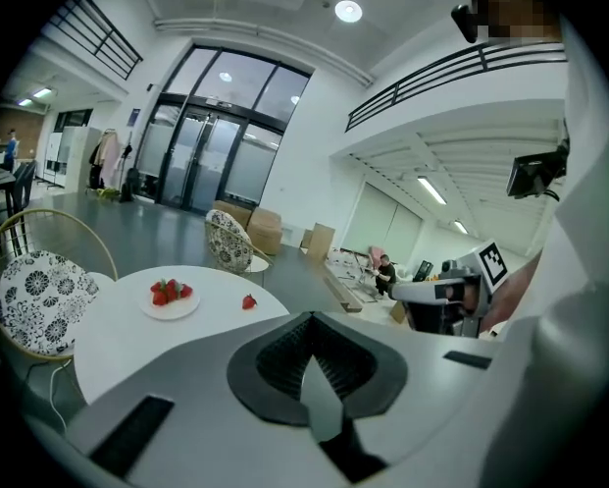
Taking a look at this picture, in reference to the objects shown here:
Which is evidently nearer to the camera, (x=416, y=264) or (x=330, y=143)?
(x=330, y=143)

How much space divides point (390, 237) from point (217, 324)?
533.1cm

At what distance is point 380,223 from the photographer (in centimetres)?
430.7

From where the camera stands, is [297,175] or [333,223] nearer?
[297,175]

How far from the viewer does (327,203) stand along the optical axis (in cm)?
359.8

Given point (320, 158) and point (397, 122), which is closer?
point (397, 122)

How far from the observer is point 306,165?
3187 millimetres

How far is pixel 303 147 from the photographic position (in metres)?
3.04

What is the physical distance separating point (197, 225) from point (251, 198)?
53.59 inches

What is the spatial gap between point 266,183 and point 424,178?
3175 mm

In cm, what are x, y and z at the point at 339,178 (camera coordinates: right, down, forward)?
(87.8, -165.1, 347.2)

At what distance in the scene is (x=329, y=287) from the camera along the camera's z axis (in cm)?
234.9

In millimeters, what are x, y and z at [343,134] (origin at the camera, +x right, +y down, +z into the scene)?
(919, -2624, 2983)

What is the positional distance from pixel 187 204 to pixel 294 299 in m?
3.40

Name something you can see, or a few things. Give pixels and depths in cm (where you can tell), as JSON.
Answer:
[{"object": "lone strawberry", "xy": [249, 303], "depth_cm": 36.4}, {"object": "plate", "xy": [171, 305]}]

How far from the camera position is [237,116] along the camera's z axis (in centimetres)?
266.6

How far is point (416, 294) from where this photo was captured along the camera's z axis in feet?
0.54

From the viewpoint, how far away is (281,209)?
336.1cm
